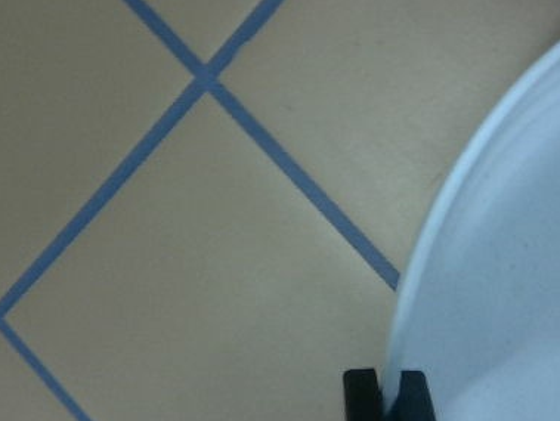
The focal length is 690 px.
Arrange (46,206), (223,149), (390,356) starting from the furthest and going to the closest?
1. (46,206)
2. (223,149)
3. (390,356)

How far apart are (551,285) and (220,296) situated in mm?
248

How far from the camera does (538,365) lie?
0.674 feet

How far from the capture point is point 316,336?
0.401m

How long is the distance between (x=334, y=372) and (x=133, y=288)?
0.445 feet

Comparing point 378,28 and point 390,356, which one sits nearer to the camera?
point 390,356

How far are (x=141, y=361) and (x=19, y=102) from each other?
179 millimetres

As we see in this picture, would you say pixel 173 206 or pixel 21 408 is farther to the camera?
pixel 21 408

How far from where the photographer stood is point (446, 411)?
19.6 centimetres

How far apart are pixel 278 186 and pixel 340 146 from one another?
1.72 inches

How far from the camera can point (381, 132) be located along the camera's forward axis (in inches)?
14.11

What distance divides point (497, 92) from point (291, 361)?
0.195 m

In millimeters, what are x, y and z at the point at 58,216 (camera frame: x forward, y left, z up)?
(446, 140, -3)

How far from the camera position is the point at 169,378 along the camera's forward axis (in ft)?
1.461

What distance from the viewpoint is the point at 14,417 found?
0.500 meters

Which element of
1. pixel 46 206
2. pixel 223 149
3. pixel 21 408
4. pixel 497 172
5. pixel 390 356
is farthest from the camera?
pixel 21 408

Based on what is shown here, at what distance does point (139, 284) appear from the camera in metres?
0.436

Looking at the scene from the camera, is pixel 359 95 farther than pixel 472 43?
Yes

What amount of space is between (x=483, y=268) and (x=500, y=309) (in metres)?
0.015

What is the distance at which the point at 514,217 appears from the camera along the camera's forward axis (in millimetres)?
189

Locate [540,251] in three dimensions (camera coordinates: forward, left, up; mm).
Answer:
(195, -75, -12)

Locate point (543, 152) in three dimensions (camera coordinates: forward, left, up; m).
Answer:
(0.185, -0.073, 0.016)

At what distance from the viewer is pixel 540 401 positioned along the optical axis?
20.8 cm
